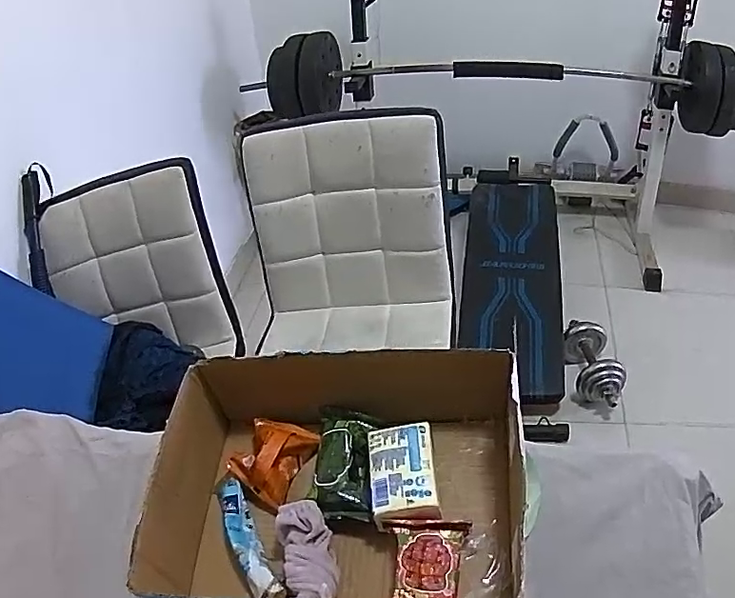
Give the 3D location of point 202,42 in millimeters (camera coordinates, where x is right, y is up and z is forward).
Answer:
(-571, 858, 1746)

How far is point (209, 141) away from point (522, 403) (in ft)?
4.31

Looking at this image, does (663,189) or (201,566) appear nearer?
(201,566)

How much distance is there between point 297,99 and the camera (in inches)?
70.03

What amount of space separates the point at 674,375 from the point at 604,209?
3.079 feet

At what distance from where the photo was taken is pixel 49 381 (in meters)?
1.01

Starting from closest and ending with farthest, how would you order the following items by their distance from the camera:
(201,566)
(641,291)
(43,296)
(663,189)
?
(201,566), (43,296), (641,291), (663,189)

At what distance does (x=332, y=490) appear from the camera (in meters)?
0.54

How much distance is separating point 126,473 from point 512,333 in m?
1.15

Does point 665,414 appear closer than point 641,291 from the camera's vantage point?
Yes

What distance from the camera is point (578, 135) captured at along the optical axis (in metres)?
2.07

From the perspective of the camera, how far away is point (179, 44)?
161.8cm

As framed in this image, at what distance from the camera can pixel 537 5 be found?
5.941ft

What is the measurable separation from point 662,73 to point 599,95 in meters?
0.32

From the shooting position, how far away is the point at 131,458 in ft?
2.19

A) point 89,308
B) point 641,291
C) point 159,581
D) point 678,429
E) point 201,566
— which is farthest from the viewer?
point 641,291

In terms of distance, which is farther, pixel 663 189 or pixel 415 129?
pixel 663 189

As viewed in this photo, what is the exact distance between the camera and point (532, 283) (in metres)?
1.67

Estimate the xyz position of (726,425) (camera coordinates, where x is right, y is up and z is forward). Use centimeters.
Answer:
(99.2, -31.7, 137.5)

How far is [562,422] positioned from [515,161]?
1.10m

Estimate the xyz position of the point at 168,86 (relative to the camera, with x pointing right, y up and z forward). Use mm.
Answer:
(-610, 652, 1599)

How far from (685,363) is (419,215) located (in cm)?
100.5

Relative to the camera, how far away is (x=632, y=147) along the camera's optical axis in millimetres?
2041
